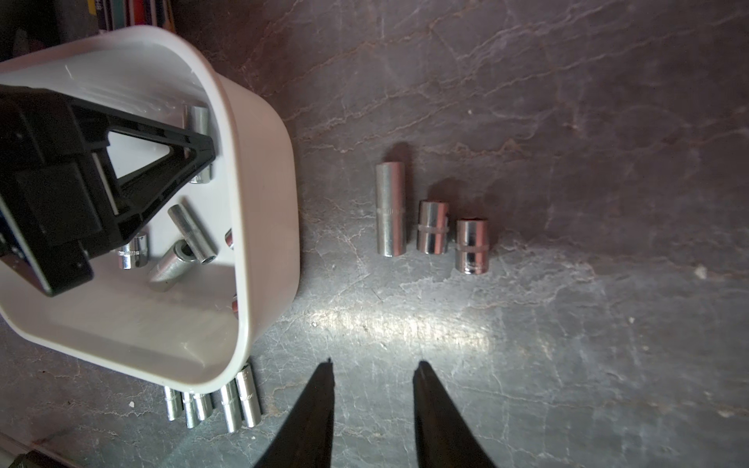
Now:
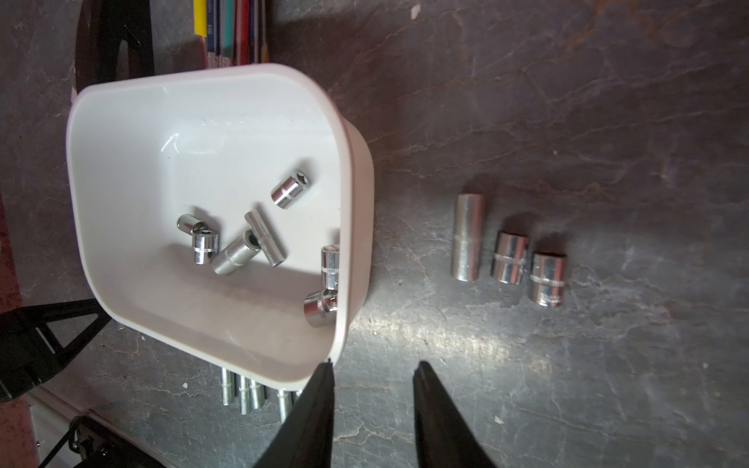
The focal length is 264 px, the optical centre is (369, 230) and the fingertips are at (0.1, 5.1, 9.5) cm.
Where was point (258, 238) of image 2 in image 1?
[184, 234]
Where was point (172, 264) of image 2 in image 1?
[101, 273]
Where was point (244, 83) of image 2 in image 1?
[123, 52]
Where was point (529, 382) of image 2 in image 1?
[468, 358]
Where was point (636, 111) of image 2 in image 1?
[542, 60]
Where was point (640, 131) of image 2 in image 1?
[548, 81]
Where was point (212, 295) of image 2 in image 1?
[143, 302]
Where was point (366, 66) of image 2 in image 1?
[277, 37]
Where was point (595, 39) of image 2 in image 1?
out of view
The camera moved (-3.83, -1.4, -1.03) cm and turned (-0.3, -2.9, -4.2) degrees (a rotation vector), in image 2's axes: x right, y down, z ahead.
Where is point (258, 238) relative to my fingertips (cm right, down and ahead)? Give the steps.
Match in image 1: (184, 234)
Lens distortion: small
Without the rotation = (184, 234) rotated by (0.3, 2.9, 4.2) degrees = (203, 220)
Disparity in x = 203 - 258 = -55 px
Pixels from centre = 203 - 369 = -166 px
Depth = (focal length * move right - pixels from centre * move ahead) / disparity = (264 * (-3.83) - (-166) * (-1.03)) / (-55) = (-1011.12 - 170.98) / (-55) = -1182.1 / (-55) = 21.5 cm
Right of the camera = (x - centre x) * depth / focal length = (258 - 369) * 21.5 / 264 = -9.0 cm
Down from the camera = (y - centre y) * depth / focal length = (238 - 230) * 21.5 / 264 = 0.7 cm
Offset = (right, down, depth) - fingertips = (-9.0, 0.7, 21.5) - (0.1, 5.1, 9.5) = (-9.1, -4.4, 12.0) cm
Between the fingers? no
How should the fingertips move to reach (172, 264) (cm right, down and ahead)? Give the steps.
Match in image 1: (101, 273)
Lens distortion: small
Without the rotation = (101, 273) rotated by (0.3, 2.9, 4.2) degrees = (125, 251)
Disparity in x = 125 - 172 = -47 px
Pixels from centre = 125 - 369 = -244 px
Depth = (focal length * move right - pixels from centre * move ahead) / disparity = (264 * (-3.83) - (-244) * (-1.03)) / (-47) = (-1011.12 - 251.32) / (-47) = -1262.44 / (-47) = 26.9 cm
Right of the camera: about -20.2 cm
Down from the camera: about 3.2 cm
Offset = (right, down, depth) - fingertips = (-20.2, 3.2, 26.9) - (0.1, 5.1, 9.5) = (-20.3, -1.9, 17.4) cm
Between the fingers? no
